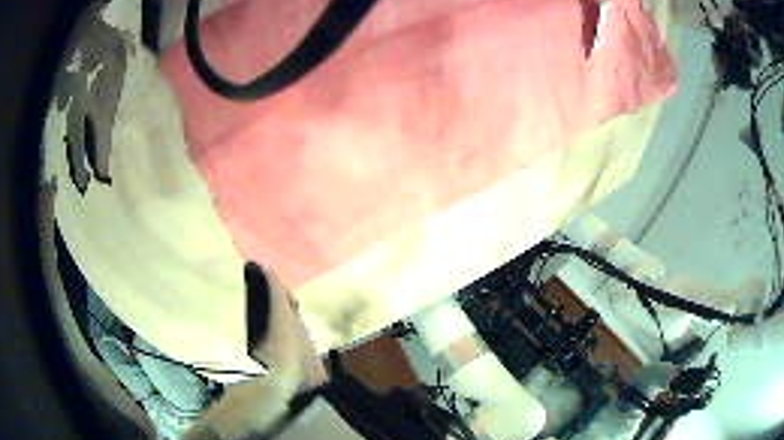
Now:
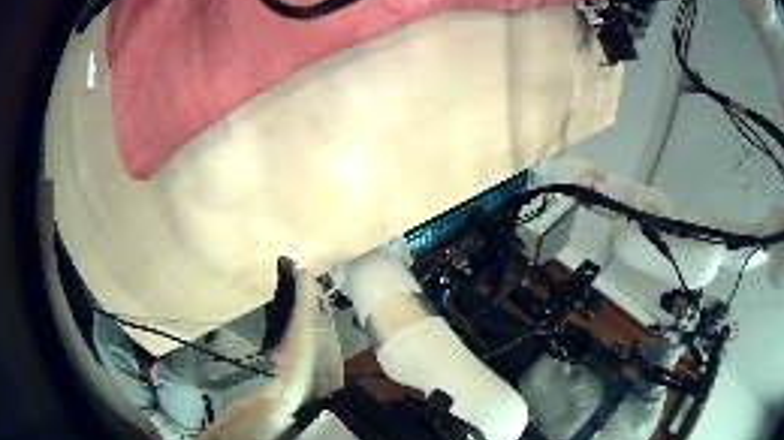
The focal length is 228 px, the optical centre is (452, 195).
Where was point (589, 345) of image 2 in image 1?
[579, 363]
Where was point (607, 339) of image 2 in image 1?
[593, 360]
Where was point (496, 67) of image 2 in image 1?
[559, 171]
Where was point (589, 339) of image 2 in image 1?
[579, 358]
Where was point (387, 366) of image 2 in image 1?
[454, 386]
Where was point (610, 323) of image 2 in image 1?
[596, 343]
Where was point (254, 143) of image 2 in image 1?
[385, 250]
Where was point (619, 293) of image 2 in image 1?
[608, 316]
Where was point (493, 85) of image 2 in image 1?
[553, 184]
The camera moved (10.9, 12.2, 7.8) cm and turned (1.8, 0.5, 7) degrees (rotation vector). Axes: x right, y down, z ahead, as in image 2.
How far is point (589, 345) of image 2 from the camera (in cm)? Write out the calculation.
Match in image 1: (579, 363)
Lens distortion: too large to triangulate
Depth ≈ 57.1 cm
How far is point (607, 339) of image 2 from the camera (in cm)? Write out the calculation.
Match in image 1: (593, 360)
Lens distortion: too large to triangulate
Depth ≈ 112.5 cm
